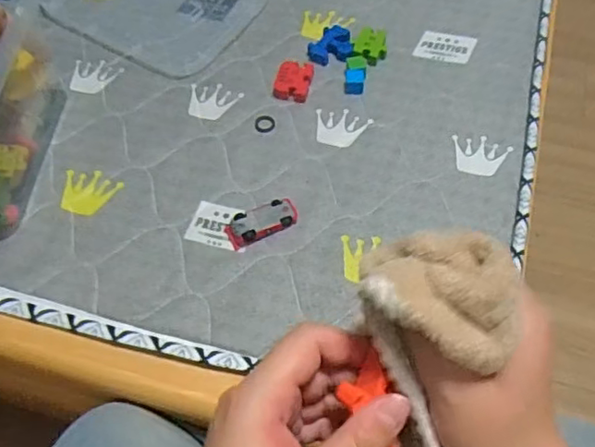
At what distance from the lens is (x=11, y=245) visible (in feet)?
2.026

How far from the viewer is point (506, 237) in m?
0.596

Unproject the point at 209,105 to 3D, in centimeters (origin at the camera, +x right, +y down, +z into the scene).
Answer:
(-10.4, -13.9, 70.3)

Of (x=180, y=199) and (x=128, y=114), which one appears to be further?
(x=128, y=114)

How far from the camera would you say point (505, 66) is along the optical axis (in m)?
0.711

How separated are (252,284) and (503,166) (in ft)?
0.972

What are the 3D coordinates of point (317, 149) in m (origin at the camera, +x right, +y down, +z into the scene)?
(0.022, -0.083, 0.666)

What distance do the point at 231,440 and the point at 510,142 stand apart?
20.64 inches

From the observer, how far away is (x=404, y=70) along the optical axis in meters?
0.721

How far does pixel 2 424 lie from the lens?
1000mm

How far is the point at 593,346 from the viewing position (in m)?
1.011

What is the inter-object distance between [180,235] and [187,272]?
0.141 feet

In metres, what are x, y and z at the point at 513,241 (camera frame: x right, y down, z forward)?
(0.216, 0.018, 0.598)

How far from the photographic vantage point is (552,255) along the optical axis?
1.090m

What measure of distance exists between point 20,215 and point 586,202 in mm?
965

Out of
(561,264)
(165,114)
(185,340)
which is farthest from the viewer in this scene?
(561,264)

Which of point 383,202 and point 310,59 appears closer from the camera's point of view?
point 383,202

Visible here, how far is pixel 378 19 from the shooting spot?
0.765m

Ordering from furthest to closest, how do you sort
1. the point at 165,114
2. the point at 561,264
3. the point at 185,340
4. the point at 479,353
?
the point at 561,264
the point at 165,114
the point at 185,340
the point at 479,353

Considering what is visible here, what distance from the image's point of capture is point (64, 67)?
2.399 ft

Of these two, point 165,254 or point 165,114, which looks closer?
point 165,254

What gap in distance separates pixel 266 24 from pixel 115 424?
1.669ft

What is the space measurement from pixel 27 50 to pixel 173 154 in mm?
189
